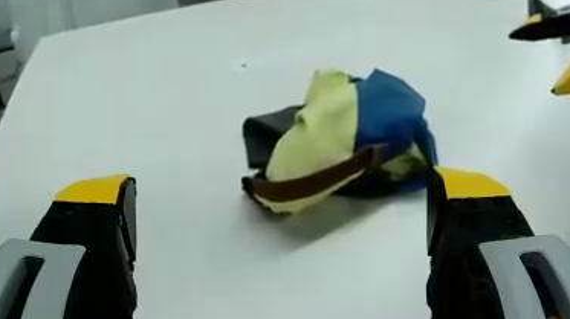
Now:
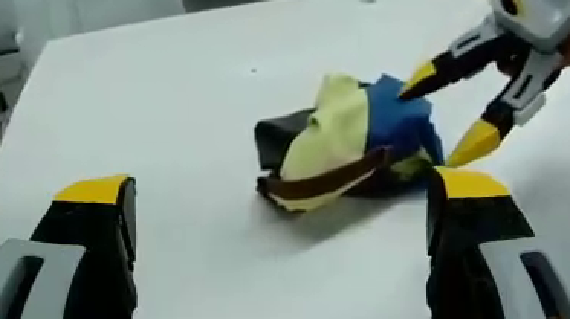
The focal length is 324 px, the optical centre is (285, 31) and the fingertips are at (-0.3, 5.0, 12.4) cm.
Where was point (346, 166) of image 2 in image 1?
[335, 166]
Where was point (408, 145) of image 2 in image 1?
[400, 143]
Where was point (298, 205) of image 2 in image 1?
[285, 207]
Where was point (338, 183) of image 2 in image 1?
[326, 184]
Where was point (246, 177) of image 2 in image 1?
[233, 177]
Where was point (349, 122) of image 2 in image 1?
[337, 120]
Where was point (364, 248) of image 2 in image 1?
[356, 248]
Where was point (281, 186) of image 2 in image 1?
[267, 187]
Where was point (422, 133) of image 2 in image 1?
[415, 130]
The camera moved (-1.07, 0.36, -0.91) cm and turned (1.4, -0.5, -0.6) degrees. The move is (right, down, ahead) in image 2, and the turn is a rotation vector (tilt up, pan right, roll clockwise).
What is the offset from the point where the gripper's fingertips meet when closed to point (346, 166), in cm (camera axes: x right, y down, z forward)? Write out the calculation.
In image 1: (335, 166)
Lens distortion: too large to triangulate
Depth by eye ≈ 25.0 cm
Right of the camera ≈ 5.1 cm
Down from the camera ≈ 11.3 cm
From the fingertips = (right, down, depth) − fingertips = (5.1, 11.3, 25.0) − (-0.3, 5.0, 12.4) = (5.4, 6.3, 12.6) cm
Between the fingers? no
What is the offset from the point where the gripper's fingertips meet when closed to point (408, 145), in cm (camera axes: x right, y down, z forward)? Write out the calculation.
In image 1: (400, 143)
Lens distortion: too large to triangulate
Depth by eye ≈ 28.6 cm
Right of the camera ≈ 12.1 cm
Down from the camera ≈ 11.2 cm
From the fingertips = (right, down, depth) − fingertips = (12.1, 11.2, 28.6) − (-0.3, 5.0, 12.4) = (12.4, 6.2, 16.2) cm
Between the fingers? no
